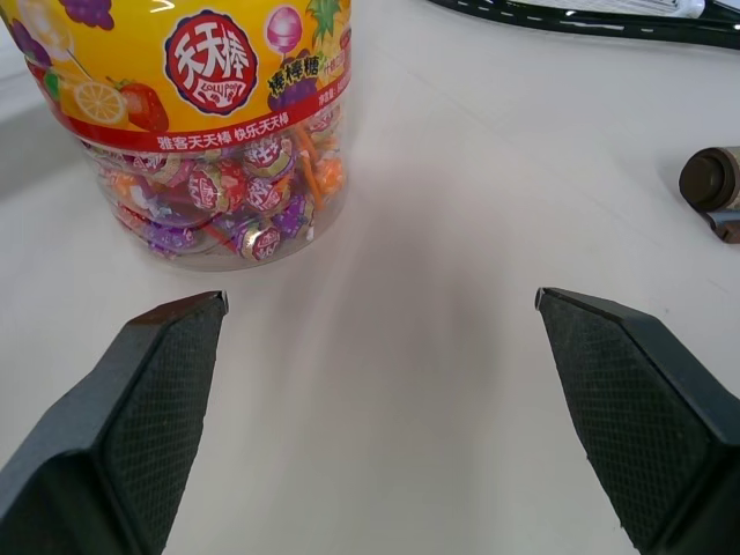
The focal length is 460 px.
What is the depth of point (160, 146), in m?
0.175
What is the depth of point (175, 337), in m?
0.075
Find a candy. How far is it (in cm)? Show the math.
Pixel: (216, 185)
Endpoints: (189, 185), (245, 185)
Size in the image = 245 - 189 = 56 px
Physical size ≈ 2.4 cm
Depth = focal length * physical size / size in the image = 460 * 2.4 / 56 = 19.7 cm
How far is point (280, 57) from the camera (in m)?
0.165
